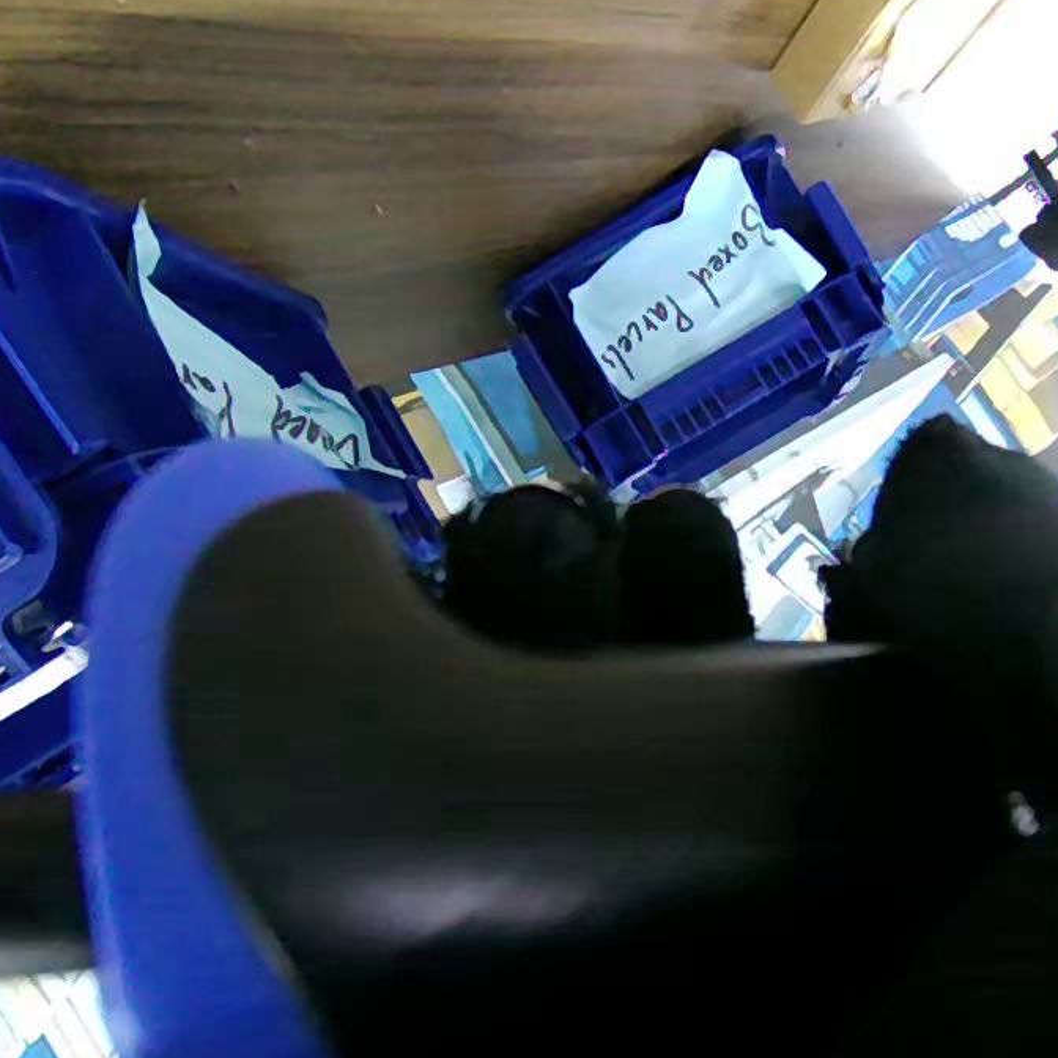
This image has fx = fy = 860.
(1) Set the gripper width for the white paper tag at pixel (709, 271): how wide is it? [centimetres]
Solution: About 8.0 centimetres.
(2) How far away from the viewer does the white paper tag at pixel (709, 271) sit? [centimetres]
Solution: 49.9 centimetres or so.
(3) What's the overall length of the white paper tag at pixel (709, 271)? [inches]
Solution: About 4.9 inches, I think.
